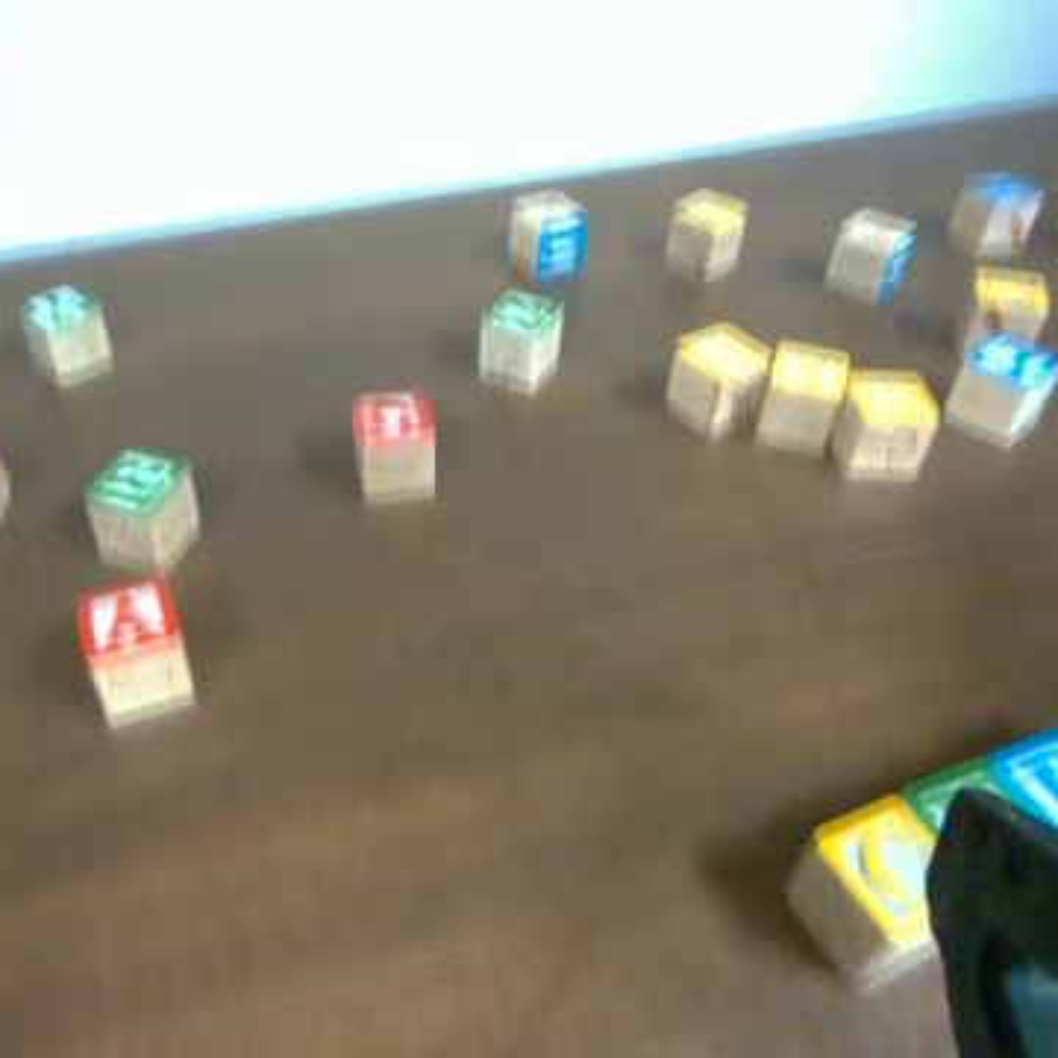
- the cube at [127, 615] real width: 30 mm
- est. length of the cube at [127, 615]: 44 mm
